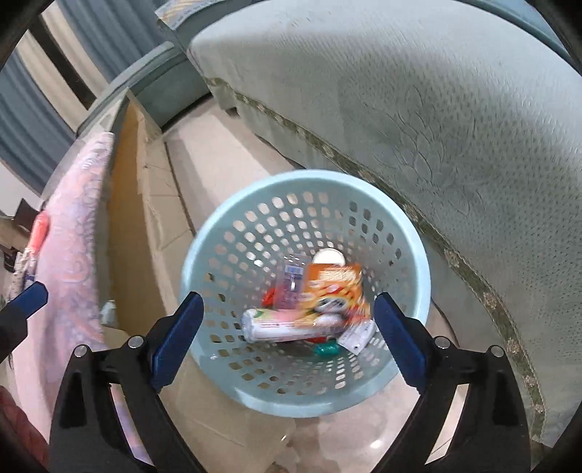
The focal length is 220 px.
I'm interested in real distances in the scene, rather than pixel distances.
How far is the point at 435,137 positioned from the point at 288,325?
0.286 m

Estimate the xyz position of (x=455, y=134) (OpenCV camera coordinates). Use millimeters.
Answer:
(129, -81, 127)

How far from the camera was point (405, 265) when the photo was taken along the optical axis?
0.695 ft

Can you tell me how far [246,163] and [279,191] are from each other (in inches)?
17.94

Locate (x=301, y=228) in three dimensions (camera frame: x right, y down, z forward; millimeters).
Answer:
(17, -13, 344)

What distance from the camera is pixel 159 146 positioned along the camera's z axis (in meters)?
0.710

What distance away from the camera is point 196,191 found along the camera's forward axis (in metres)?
0.702

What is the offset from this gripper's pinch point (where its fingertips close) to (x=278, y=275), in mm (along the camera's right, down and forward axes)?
(-22, 31, 257)

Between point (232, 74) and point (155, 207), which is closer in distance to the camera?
point (155, 207)

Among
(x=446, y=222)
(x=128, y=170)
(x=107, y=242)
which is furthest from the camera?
(x=128, y=170)

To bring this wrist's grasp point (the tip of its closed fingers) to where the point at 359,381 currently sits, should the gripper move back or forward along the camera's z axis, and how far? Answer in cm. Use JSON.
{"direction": "forward", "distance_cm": 3.9}

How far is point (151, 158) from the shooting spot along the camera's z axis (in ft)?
1.720

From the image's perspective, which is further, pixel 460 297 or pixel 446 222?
pixel 460 297

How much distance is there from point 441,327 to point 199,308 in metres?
0.435

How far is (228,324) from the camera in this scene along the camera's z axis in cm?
28.2

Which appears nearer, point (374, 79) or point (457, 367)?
point (457, 367)

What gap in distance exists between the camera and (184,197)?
70.9 centimetres

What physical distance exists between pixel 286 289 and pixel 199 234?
0.559 feet

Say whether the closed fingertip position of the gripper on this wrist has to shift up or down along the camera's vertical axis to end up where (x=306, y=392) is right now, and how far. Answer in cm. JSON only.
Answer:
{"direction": "down", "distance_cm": 12.2}

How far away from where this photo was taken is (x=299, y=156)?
1.622 feet

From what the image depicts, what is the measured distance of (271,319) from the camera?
0.952ft

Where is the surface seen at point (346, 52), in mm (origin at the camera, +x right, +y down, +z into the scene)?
(53, -176, 156)

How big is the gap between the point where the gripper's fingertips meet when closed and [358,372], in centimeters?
14.5

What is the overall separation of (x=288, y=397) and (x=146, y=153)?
0.640 meters

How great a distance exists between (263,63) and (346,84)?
0.649 ft

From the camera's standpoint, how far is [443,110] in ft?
0.399

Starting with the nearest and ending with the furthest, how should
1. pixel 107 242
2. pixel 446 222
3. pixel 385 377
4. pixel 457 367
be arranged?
1. pixel 457 367
2. pixel 385 377
3. pixel 107 242
4. pixel 446 222
